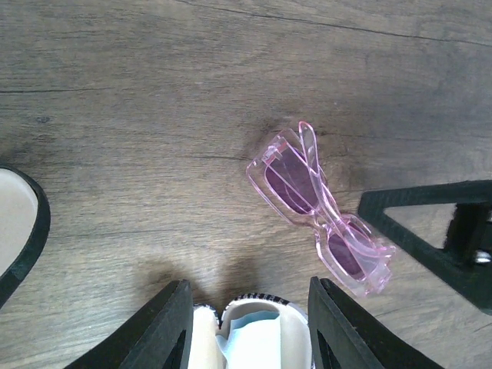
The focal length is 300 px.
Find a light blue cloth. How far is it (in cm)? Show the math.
Position in the image: (251, 345)
Opposite edges: (217, 339), (280, 339)
Span in the image = 280 − 217 = 63 px
Physical span ≈ 3.9 cm
Depth = focal length × physical span ÷ span in the image = 300 × 3.9 ÷ 63 = 18.6 cm
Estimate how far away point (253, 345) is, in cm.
18.1
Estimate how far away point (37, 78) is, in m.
0.149
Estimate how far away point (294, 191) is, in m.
0.209
